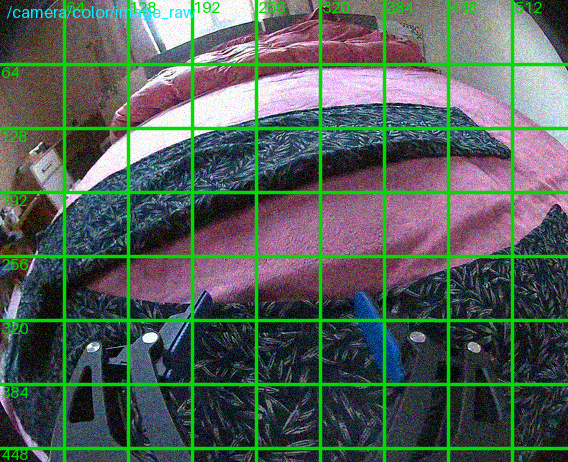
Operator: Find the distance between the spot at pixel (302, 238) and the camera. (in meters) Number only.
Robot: 0.142
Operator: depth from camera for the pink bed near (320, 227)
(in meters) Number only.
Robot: 0.145
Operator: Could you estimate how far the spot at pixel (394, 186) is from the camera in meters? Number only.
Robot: 0.159
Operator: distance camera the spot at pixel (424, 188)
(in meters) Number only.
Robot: 0.152
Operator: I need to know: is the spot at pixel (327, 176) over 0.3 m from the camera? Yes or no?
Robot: No
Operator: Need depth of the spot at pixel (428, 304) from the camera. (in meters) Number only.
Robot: 0.100
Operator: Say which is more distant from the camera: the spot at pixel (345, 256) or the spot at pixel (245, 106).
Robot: spot at pixel (245, 106)
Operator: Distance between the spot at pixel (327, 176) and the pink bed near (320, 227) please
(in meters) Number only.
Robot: 0.059
